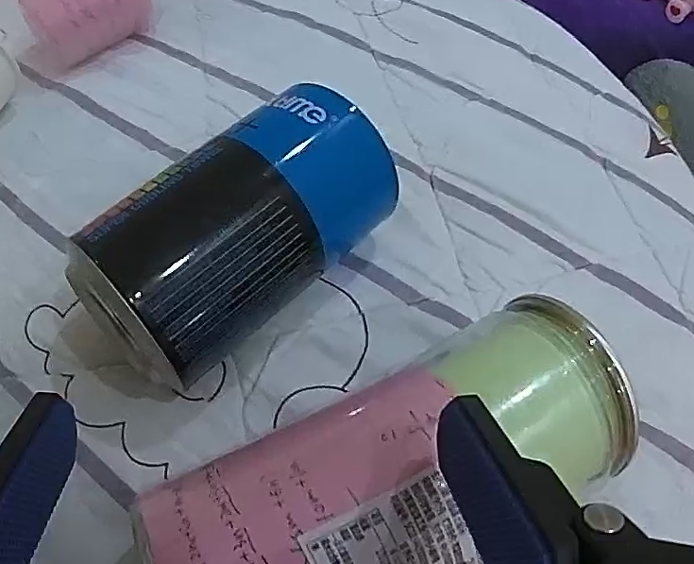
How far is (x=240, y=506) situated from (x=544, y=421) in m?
0.078

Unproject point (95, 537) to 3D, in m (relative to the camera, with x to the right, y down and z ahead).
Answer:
(-0.081, 0.087, 0.169)

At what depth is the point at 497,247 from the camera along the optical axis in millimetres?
245

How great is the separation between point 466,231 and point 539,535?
183 mm

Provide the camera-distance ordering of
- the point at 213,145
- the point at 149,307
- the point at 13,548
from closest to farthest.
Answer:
1. the point at 13,548
2. the point at 149,307
3. the point at 213,145

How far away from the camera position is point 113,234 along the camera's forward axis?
0.541 feet

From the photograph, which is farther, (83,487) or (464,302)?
(464,302)

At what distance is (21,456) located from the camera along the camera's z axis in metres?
0.084

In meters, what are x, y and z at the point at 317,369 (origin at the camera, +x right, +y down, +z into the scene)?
(-0.010, 0.032, 0.211)

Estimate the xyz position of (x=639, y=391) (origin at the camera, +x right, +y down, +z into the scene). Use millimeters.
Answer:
(118, 44, 209)

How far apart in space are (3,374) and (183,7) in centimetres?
25.7

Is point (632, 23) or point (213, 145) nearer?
point (213, 145)

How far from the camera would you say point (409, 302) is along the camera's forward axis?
22.8 centimetres

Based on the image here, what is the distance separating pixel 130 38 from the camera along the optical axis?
12.38 inches

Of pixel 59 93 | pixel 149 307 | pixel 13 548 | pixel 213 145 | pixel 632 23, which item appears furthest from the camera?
pixel 632 23

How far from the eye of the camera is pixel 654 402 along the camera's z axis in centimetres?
20.7

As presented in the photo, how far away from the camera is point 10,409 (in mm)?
190

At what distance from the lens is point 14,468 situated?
0.081 metres

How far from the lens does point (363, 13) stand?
1.098 feet

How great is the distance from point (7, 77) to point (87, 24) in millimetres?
56

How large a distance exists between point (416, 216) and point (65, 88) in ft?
0.680

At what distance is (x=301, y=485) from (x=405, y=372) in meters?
0.046

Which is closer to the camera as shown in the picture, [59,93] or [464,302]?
[464,302]
